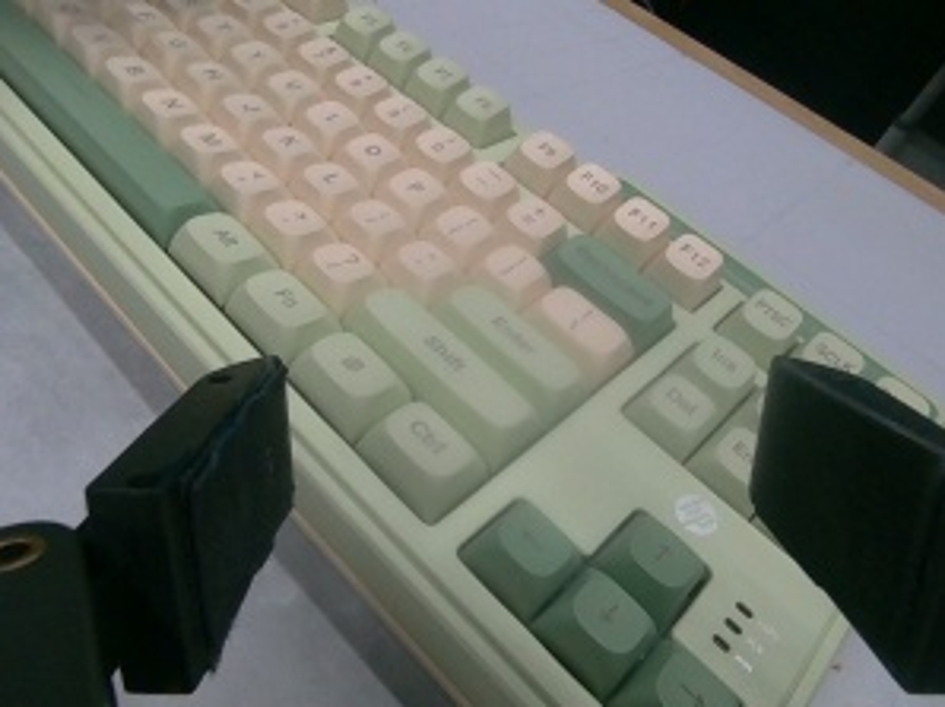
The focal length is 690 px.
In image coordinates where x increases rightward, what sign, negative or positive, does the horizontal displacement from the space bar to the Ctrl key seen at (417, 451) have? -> positive
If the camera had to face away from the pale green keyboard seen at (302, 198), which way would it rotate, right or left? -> right
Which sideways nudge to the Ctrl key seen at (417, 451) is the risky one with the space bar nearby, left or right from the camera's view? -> left
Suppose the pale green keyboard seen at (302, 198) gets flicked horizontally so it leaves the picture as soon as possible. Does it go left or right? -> left
